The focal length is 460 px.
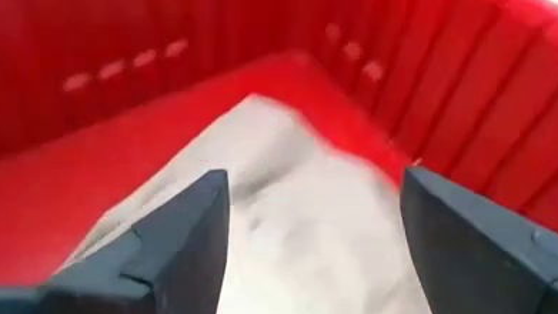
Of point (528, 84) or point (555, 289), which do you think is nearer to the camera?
point (555, 289)

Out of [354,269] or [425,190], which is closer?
[425,190]

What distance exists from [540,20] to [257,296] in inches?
9.81

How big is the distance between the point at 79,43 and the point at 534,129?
0.352 meters

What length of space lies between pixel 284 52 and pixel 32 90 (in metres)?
0.272

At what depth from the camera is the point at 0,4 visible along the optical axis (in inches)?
12.22

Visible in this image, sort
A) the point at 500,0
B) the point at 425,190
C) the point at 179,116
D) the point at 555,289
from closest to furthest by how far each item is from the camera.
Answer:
the point at 555,289 < the point at 425,190 < the point at 500,0 < the point at 179,116

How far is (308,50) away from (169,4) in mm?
182

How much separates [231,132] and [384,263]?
171 mm

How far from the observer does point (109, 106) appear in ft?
1.419

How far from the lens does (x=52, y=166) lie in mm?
404

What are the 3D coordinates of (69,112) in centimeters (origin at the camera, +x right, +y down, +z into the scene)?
(-19.0, -4.1, 40.9)

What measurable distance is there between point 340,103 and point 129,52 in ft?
0.732

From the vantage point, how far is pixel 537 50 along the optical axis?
0.295 metres

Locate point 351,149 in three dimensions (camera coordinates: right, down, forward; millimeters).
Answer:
(71, -8, 458)

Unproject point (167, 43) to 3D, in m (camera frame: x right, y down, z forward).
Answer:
(-0.105, -0.107, 0.424)

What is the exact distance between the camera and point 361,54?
1.471ft

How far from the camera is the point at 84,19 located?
0.357 meters

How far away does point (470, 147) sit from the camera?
0.379 meters

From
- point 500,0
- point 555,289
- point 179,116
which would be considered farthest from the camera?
point 179,116

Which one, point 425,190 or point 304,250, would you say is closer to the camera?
point 425,190

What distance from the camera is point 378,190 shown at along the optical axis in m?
0.385

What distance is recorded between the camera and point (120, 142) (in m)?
0.430
